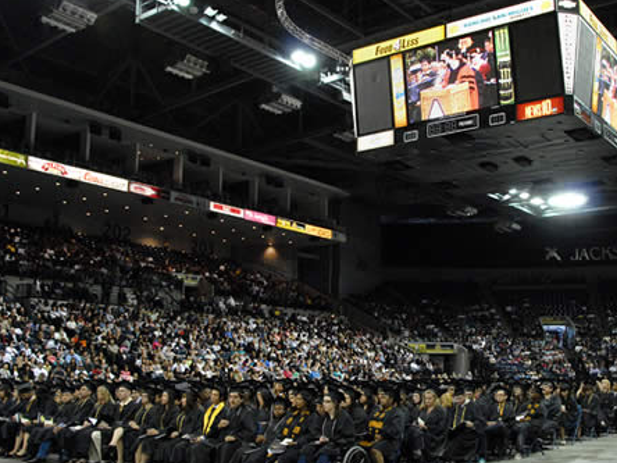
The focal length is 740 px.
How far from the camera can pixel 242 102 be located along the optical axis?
34288mm

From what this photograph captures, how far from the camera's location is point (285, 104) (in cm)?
2763

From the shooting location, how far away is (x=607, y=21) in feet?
67.1

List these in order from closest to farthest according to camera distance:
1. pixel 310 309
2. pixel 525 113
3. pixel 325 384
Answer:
1. pixel 525 113
2. pixel 325 384
3. pixel 310 309

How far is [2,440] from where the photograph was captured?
557 inches

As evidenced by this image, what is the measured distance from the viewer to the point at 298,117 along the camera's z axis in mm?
35693

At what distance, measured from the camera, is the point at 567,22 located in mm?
11895

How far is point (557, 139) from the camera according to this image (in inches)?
499

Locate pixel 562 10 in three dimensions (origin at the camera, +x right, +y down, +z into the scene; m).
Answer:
(4.17, -3.63, 11.91)

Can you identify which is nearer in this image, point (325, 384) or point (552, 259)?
point (325, 384)

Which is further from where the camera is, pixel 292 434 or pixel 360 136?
pixel 360 136

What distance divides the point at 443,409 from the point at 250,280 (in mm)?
29267

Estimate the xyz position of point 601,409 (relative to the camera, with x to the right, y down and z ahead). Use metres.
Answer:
(7.42, 4.52, 18.12)

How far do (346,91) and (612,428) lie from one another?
1178 centimetres

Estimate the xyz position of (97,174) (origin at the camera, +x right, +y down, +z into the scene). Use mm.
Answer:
(-8611, -2329, 30995)

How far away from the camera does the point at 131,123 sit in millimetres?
32621

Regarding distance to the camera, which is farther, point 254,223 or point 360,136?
point 254,223

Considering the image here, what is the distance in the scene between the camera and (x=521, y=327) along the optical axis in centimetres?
4614

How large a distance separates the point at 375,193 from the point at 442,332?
948 centimetres

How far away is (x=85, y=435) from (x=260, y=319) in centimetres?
2184

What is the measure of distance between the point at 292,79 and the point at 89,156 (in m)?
16.7

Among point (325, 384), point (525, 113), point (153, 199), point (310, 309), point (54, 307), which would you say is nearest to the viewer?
point (525, 113)

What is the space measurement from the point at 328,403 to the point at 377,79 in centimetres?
664
